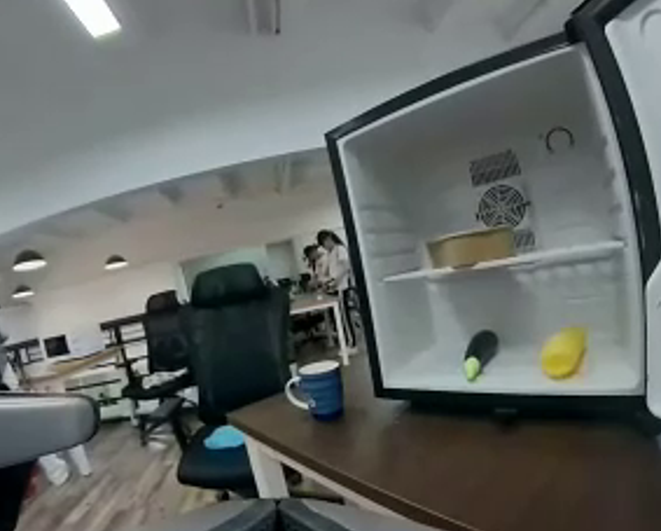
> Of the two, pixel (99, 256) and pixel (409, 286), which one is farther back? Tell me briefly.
The more distant is pixel (99, 256).
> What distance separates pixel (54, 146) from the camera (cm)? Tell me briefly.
Roughly 279 centimetres from the viewpoint.
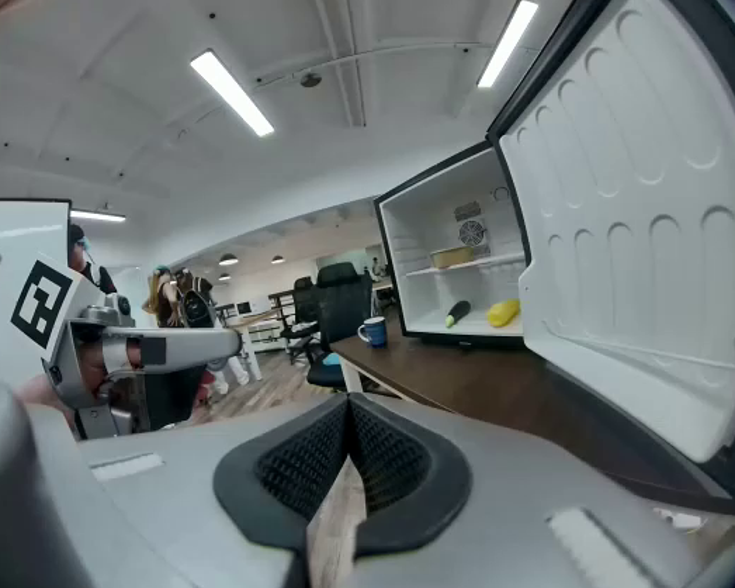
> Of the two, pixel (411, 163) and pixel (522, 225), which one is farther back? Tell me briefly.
The more distant is pixel (411, 163).
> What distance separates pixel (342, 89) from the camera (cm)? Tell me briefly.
Roughly 207 centimetres from the viewpoint.
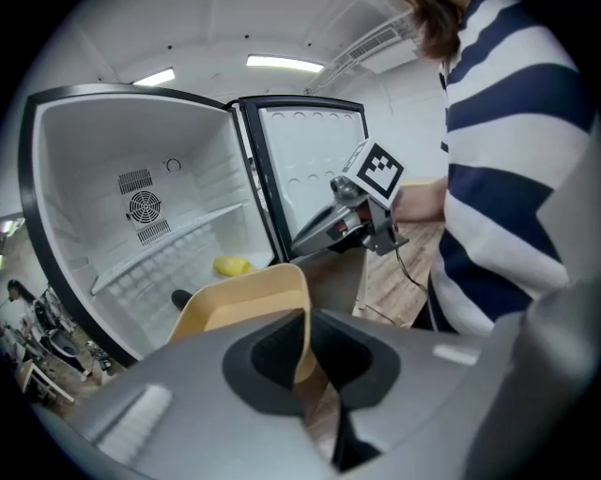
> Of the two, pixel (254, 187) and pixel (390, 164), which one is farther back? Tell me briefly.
The more distant is pixel (254, 187).
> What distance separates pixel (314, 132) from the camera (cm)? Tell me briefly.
Roughly 35 centimetres from the viewpoint.
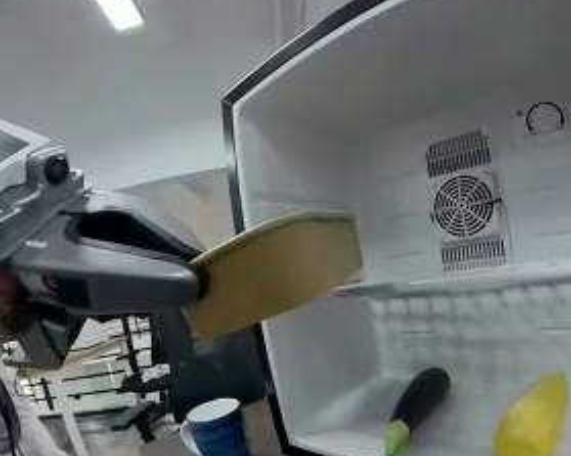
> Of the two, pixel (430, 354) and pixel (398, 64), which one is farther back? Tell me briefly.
The more distant is pixel (430, 354).
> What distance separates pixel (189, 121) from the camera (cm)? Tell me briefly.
Roughly 322 centimetres from the viewpoint.
